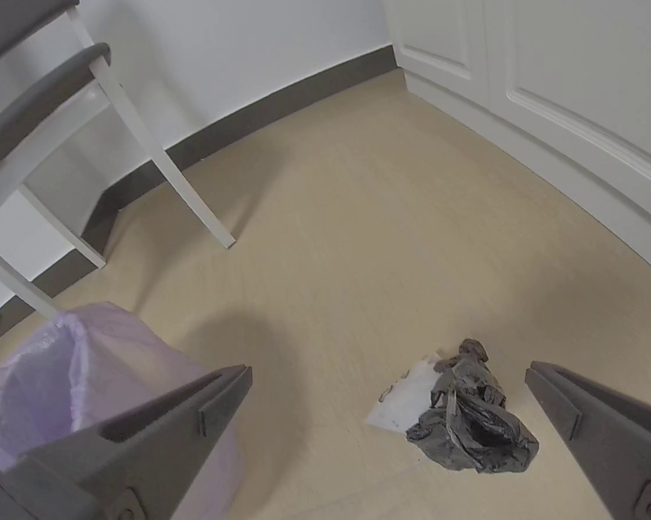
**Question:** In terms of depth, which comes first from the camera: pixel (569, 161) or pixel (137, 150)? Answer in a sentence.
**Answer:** It's pixel (569, 161).

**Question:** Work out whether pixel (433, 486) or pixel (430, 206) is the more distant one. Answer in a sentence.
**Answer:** Pixel (430, 206) sits farther back.

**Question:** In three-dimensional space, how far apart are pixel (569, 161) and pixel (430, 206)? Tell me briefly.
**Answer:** Close to 24.1 cm.

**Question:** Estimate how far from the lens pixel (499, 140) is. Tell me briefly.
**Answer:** Looks like 49.0 cm.

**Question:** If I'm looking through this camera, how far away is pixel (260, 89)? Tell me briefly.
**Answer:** About 86.6 cm from the camera.

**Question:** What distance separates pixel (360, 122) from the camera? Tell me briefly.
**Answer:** Looks like 75.6 cm.

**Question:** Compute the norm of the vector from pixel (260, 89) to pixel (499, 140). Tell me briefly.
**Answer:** Just about 73.7 cm.

